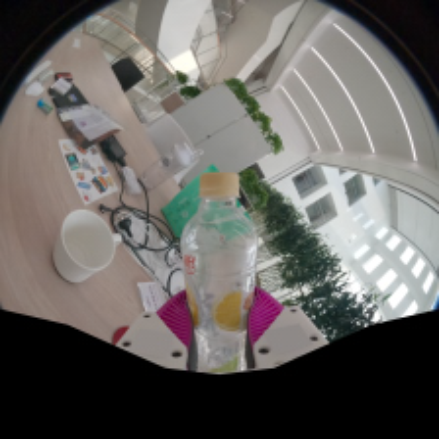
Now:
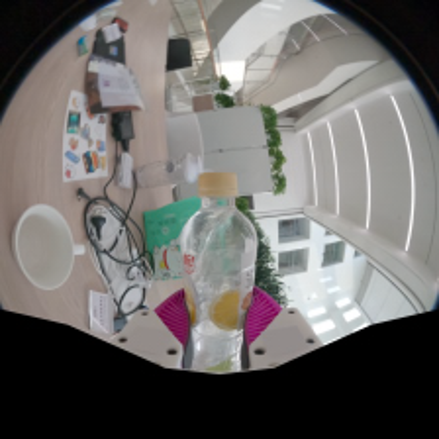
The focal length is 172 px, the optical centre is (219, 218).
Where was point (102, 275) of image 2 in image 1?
[145, 268]
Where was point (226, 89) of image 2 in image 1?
[186, 81]
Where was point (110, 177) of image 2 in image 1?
[121, 189]
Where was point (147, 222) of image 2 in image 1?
[167, 214]
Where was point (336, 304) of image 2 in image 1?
[376, 237]
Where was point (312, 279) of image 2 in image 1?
[346, 220]
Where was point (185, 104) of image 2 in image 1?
[157, 112]
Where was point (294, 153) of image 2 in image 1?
[278, 110]
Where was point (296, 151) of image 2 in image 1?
[279, 107]
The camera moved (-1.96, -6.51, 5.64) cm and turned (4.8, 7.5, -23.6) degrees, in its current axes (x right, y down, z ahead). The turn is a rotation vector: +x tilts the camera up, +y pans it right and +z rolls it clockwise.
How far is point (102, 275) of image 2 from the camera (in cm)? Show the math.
Match in image 1: (145, 268)
Lens distortion: too large to triangulate
Depth ≈ 28.5 cm
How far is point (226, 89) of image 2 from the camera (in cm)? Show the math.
Match in image 1: (186, 81)
Lens distortion: too large to triangulate
Depth ≈ 252.4 cm
